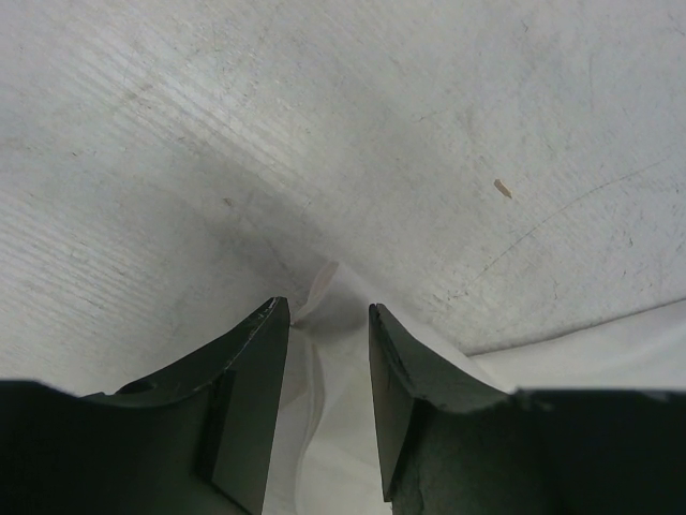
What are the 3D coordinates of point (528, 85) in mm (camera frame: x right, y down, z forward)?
(85, -80, 189)

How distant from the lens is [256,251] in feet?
0.548

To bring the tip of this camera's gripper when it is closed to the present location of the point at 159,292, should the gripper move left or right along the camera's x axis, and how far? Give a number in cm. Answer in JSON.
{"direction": "left", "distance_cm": 6.4}

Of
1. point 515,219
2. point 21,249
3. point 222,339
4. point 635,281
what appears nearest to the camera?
point 222,339

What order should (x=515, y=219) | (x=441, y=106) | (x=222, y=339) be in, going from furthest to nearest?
(x=515, y=219)
(x=441, y=106)
(x=222, y=339)

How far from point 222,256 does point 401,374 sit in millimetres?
102

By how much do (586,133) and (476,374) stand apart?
0.130 metres

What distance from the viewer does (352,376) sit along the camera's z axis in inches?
7.54

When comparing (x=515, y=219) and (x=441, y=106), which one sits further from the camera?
(x=515, y=219)

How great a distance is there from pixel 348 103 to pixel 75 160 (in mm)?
101

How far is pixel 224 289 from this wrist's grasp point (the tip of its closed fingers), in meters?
0.045

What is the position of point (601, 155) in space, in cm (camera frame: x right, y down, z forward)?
(13.1, -5.4, 20.9)

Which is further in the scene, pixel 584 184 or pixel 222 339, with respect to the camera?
pixel 584 184

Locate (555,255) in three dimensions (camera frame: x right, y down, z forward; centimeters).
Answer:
(10.9, -0.3, 21.2)

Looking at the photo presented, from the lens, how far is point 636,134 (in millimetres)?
212

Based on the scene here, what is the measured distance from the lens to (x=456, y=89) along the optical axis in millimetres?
179

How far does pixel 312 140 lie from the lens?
0.165m

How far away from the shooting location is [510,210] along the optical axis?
7.83 inches

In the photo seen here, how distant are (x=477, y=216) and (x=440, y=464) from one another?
0.512 ft

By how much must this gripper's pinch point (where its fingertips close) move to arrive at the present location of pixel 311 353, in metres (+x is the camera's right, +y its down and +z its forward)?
(-0.008, 0.022, 0.033)

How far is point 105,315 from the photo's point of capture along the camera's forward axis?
155 mm

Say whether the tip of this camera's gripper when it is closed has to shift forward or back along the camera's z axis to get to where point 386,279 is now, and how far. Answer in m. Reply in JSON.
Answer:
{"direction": "forward", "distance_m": 0.037}

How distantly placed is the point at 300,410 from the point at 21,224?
0.128 m

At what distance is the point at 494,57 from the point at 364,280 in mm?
112

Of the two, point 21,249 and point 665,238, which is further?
point 665,238

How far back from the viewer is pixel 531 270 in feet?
0.688

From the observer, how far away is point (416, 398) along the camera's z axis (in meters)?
0.068
